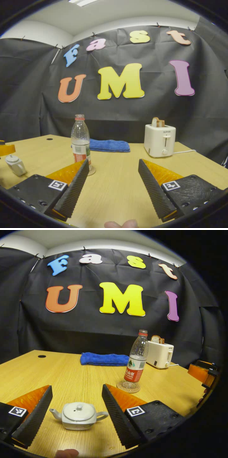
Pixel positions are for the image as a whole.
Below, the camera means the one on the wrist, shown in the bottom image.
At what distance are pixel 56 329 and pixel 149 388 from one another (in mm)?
670

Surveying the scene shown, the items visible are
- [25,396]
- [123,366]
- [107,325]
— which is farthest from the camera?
[107,325]

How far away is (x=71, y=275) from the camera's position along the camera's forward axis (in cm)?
62.8

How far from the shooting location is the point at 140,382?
1.182 feet

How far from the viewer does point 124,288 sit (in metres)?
0.658

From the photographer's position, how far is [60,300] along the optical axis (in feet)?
2.015

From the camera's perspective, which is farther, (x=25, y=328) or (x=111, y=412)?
(x=25, y=328)

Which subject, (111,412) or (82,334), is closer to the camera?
(111,412)

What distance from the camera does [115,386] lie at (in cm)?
31.7

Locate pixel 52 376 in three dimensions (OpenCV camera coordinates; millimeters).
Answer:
(-210, 135, 291)

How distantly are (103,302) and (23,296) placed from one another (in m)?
0.724

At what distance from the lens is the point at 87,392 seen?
9.90 inches

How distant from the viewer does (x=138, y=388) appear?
0.313 meters

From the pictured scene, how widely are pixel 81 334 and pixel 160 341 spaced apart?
513 mm

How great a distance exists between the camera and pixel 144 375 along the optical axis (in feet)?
1.423

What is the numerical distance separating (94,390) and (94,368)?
19.1cm

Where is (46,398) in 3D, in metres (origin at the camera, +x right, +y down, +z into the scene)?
(-0.075, 0.079, 0.085)
